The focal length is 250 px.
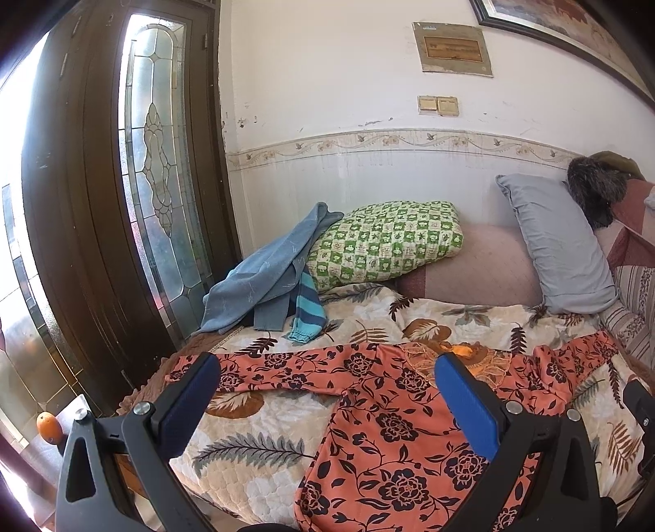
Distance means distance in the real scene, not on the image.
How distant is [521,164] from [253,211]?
4.488 ft

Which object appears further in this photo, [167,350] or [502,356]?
[167,350]

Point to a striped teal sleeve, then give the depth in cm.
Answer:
(307, 311), 71.7 cm

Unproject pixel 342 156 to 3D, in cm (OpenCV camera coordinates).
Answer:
(7.3, -56.0, 102.3)

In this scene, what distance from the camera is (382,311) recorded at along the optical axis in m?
0.716

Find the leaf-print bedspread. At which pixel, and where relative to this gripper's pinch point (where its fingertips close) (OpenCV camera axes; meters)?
[262,442], offset (-0.112, 0.248, 0.235)

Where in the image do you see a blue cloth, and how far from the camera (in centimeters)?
(270, 282), 69.5 centimeters

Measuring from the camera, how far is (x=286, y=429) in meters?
0.390

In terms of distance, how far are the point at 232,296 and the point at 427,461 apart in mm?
627

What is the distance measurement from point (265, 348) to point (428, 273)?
21.98 inches

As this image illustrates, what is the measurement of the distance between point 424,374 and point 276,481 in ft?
1.180

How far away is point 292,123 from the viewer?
1026 mm

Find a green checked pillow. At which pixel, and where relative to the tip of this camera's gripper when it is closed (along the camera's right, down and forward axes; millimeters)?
[385, 244], offset (181, -150, 620)

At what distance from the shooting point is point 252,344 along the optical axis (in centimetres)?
63.0

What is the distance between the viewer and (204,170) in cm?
102.2

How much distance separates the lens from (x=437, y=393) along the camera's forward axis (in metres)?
0.427

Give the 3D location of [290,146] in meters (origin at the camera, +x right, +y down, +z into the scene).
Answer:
(-0.172, -0.652, 1.080)

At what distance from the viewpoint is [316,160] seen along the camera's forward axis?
107.1 cm

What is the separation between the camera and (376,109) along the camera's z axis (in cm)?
88.2

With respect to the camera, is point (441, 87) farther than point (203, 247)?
No

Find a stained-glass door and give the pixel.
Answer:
(160,164)

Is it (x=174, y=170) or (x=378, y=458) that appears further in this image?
(x=174, y=170)
